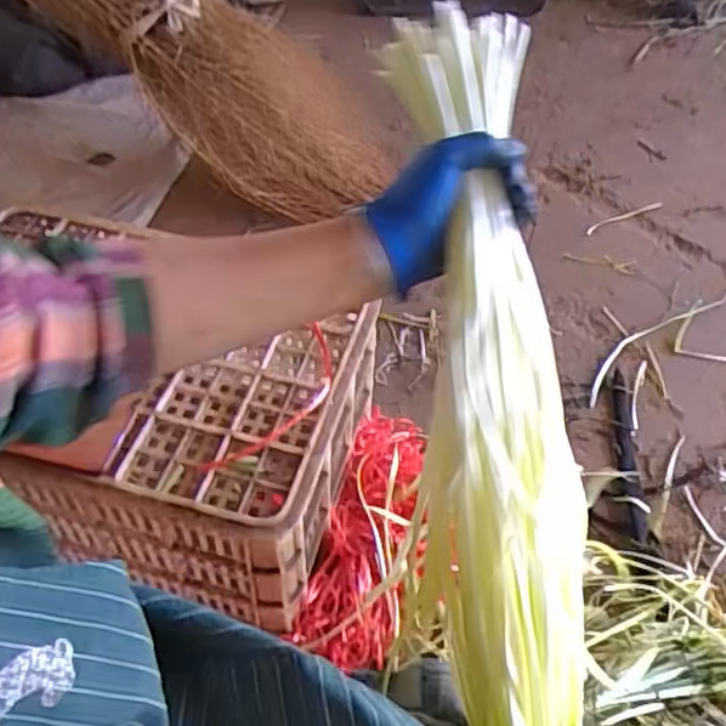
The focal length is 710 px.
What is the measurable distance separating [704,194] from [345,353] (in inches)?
36.92

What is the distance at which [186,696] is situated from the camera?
1.165 ft

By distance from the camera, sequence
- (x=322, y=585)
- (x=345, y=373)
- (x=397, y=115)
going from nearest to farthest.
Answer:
1. (x=345, y=373)
2. (x=322, y=585)
3. (x=397, y=115)

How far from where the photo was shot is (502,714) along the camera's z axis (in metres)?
0.40

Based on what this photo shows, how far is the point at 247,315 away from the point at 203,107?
0.84 metres

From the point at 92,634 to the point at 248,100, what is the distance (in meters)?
1.03

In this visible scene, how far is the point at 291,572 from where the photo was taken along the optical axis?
664 millimetres

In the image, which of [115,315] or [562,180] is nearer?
[115,315]

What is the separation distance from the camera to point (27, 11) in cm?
134.0

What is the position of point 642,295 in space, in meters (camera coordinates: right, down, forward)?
(0.456, -0.110, 1.165)

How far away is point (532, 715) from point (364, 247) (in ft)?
0.95

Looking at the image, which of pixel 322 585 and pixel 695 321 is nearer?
pixel 322 585

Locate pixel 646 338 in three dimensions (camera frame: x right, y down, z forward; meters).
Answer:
(0.438, -0.038, 1.105)

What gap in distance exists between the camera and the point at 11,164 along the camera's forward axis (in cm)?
128.4

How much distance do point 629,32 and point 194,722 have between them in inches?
69.20

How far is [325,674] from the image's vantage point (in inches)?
13.62

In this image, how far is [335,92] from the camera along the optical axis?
126.7cm

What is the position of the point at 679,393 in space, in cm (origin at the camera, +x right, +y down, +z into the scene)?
(45.9, 4.5, 103.7)

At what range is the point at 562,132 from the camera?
4.612 ft

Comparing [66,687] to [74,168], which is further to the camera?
[74,168]

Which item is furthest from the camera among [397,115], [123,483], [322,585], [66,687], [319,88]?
[397,115]

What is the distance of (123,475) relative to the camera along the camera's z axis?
24.14 inches

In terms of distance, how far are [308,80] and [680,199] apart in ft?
2.31
